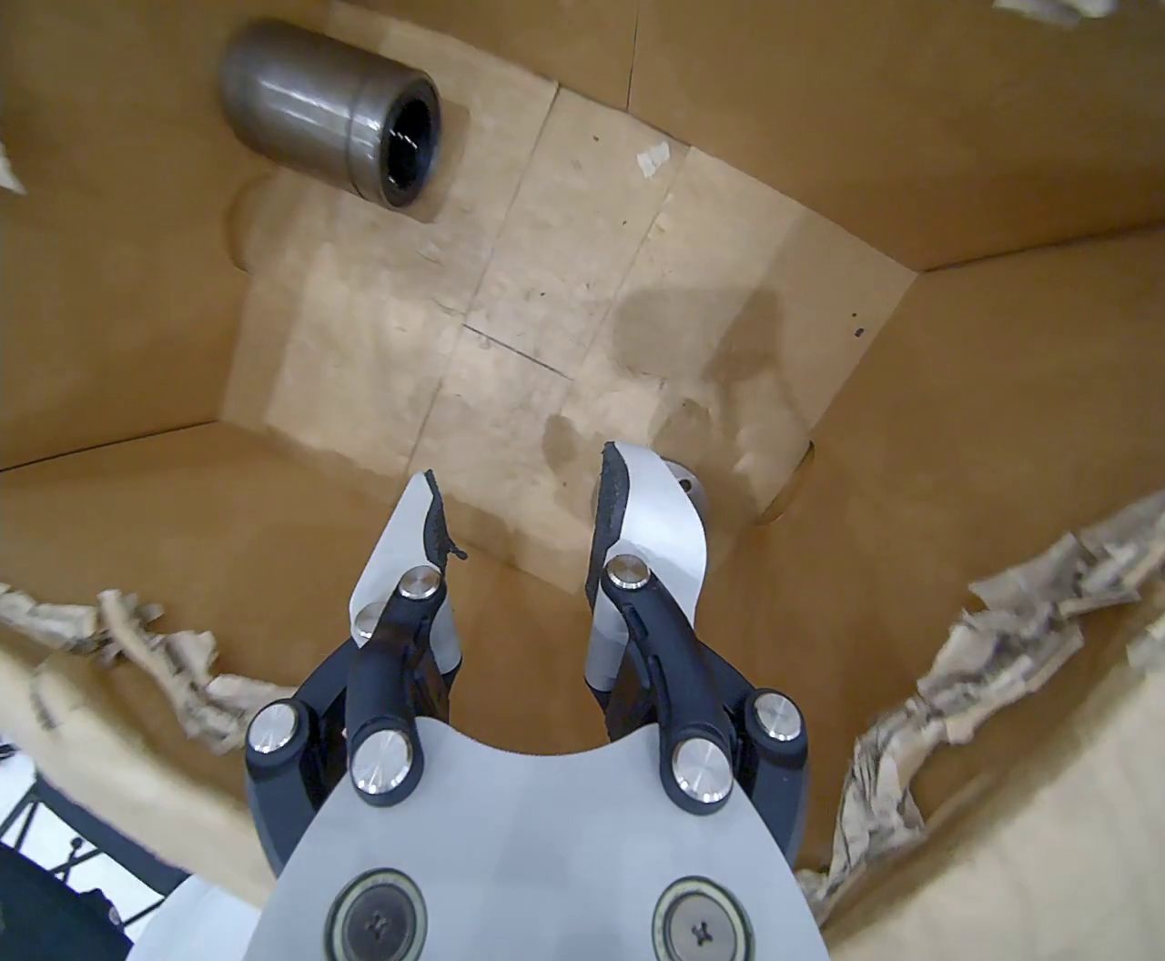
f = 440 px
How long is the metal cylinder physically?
3.4 inches
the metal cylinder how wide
2.0 inches
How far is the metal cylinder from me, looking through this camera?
6.0 inches
